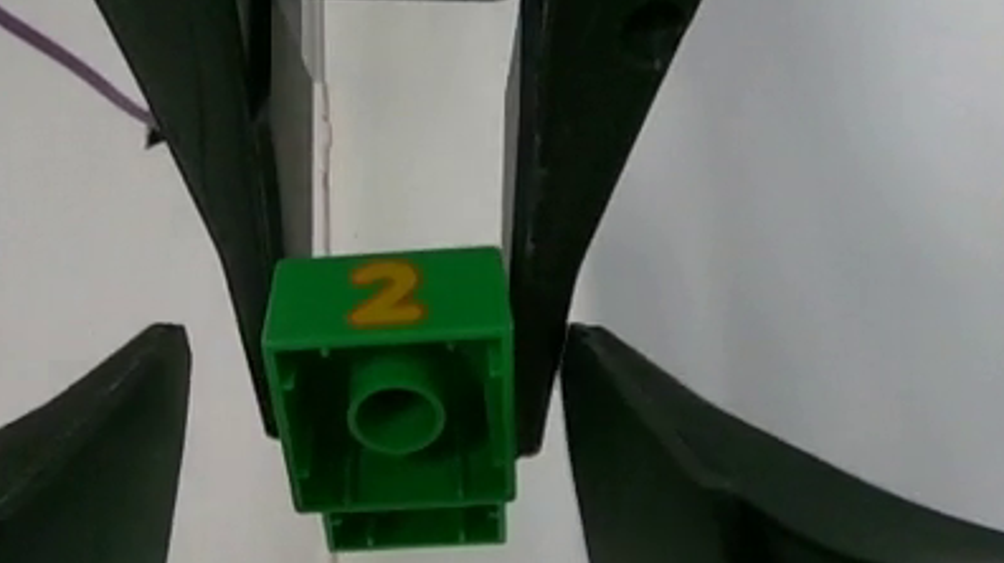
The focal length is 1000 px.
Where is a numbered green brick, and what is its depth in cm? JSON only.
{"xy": [391, 343], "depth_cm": 12.6}
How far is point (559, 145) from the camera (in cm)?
12.7
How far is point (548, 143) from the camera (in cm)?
12.7
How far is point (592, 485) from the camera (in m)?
0.14
